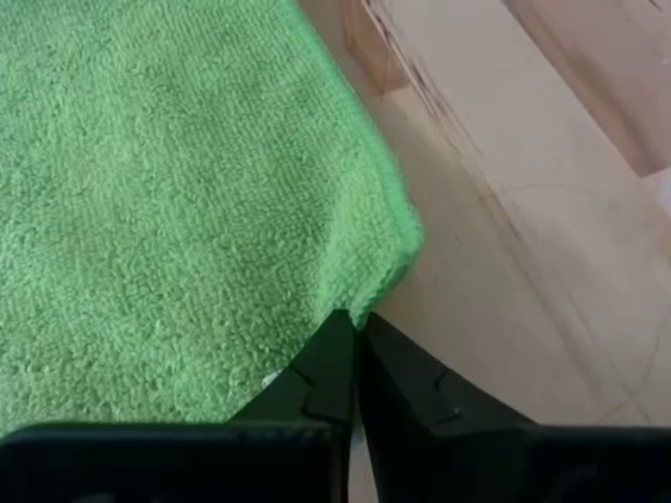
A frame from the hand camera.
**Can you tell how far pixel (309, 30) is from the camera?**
~143 mm

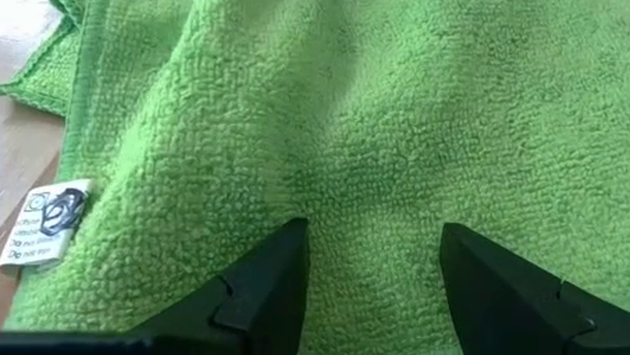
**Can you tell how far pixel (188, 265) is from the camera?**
~103 mm

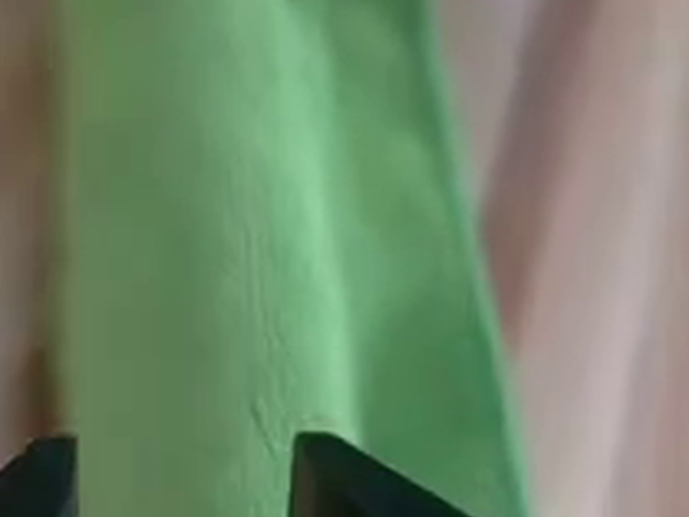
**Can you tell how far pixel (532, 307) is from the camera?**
~240 mm

